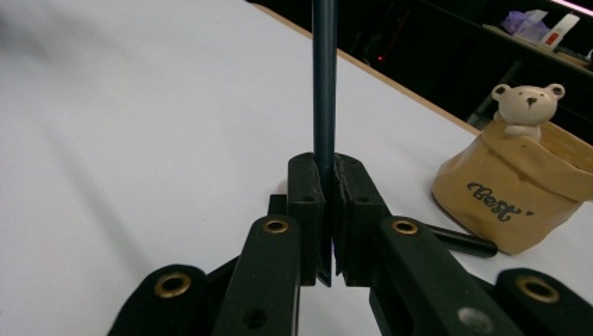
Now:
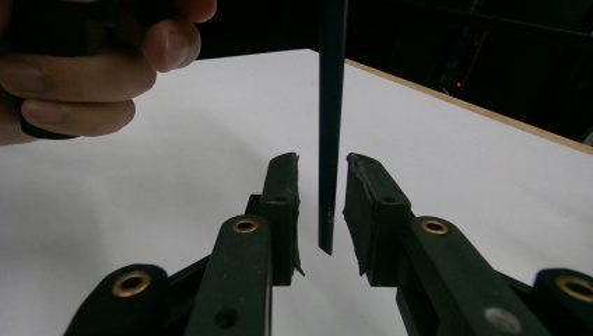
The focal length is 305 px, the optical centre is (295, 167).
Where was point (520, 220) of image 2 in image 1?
[374, 160]
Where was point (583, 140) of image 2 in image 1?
[468, 119]
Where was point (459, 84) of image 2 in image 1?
[380, 58]
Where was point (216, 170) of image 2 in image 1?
[80, 89]
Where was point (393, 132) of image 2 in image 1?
[287, 79]
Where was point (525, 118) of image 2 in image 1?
[428, 96]
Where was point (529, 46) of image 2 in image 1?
[439, 30]
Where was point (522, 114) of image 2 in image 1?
[427, 91]
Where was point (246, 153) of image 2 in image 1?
[122, 78]
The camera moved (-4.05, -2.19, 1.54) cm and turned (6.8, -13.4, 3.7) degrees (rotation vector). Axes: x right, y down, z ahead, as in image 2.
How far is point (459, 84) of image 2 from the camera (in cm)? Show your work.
In image 1: (380, 58)
Lens distortion: small
Corrected for the turn = (380, 58) rotated by (-6.8, 13.4, -3.7) degrees = (452, 81)
Parallax in x = 452 - 459 = -7 px, too small to triangulate
Depth by eye ≈ 185.9 cm
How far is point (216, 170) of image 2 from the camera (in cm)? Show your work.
In image 1: (80, 89)
Lens distortion: small
Corrected for the turn = (80, 89) rotated by (-6.8, 13.4, -3.7) degrees = (173, 144)
Parallax in x = 173 - 216 = -43 px
Pixels from centre = 173 - 295 = -122 px
Depth = (focal length * move right - pixels from centre * move ahead) / parallax = (305 * (-4.05) - (-122) * 1.54) / (-43) = (-1235.25 - (-187.88)) / (-43) = -1047.37 / (-43) = 24.4 cm
